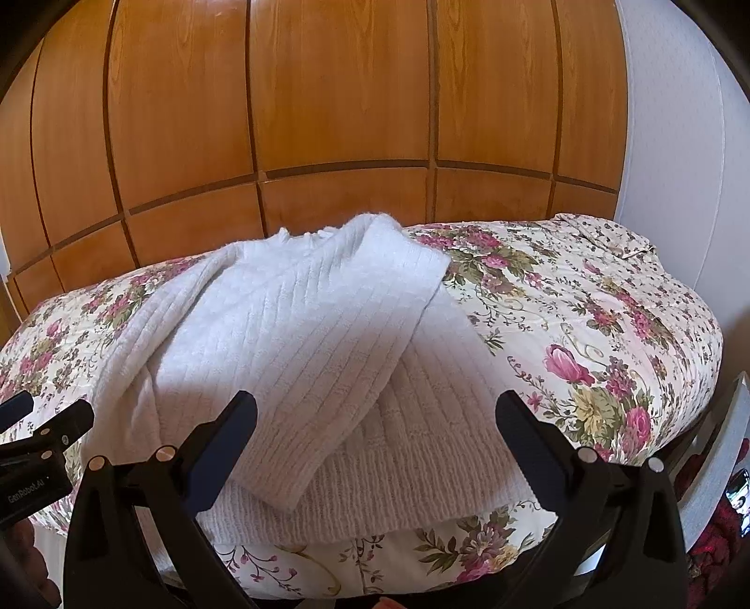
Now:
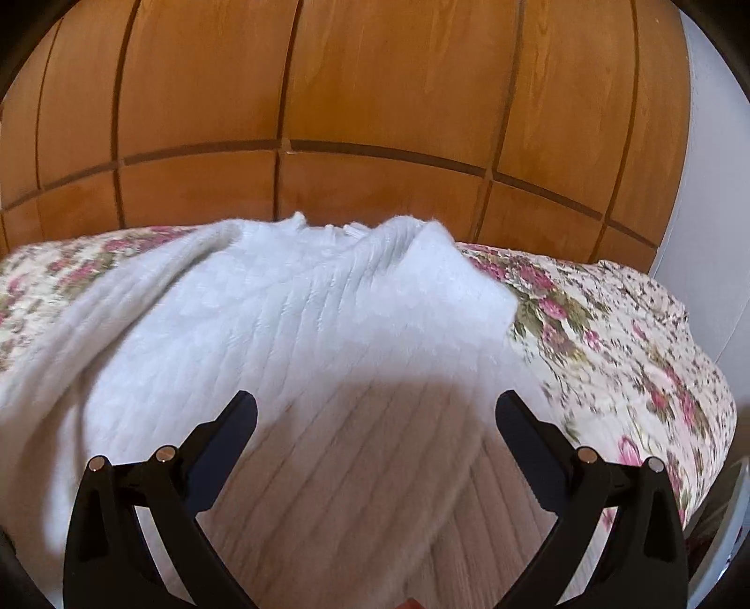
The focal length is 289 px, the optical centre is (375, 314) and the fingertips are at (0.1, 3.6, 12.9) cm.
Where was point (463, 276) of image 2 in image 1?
[404, 249]
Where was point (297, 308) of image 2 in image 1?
[289, 291]
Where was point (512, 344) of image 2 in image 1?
[449, 291]
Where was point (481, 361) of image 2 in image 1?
[415, 302]
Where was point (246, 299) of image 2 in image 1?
[255, 291]
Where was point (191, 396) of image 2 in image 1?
[229, 353]
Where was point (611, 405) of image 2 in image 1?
[542, 323]
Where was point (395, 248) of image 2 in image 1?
[355, 240]
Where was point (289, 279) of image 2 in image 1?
[281, 274]
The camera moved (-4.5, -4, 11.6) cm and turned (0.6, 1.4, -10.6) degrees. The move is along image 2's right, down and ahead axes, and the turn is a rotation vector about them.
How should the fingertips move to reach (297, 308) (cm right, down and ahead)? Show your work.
In image 1: (289, 291)
Lens distortion: too large to triangulate
Depth ≈ 22.6 cm
Right of the camera = (x - centre x) × depth / focal length = (297 - 375) × 22.6 / 289 = -6.1 cm
Down from the camera = (y - centre y) × depth / focal length = (308 - 314) × 22.6 / 289 = -0.5 cm
From the fingertips = (right, down, depth) - fingertips = (-6.1, -0.5, 22.6) - (0.1, 3.6, 12.9) = (-6.2, -4.1, 9.7) cm
If I closed now, would that point be between the fingertips? no
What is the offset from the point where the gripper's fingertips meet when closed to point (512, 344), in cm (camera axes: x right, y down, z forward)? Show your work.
In image 1: (449, 291)
Lens distortion: too large to triangulate
Depth ≈ 28.0 cm
Right of the camera ≈ 14.5 cm
Down from the camera ≈ 3.2 cm
From the fingertips = (right, down, depth) - fingertips = (14.5, 3.2, 28.0) - (0.1, 3.6, 12.9) = (14.4, -0.4, 15.1) cm
If I closed now, would that point be between the fingertips? no
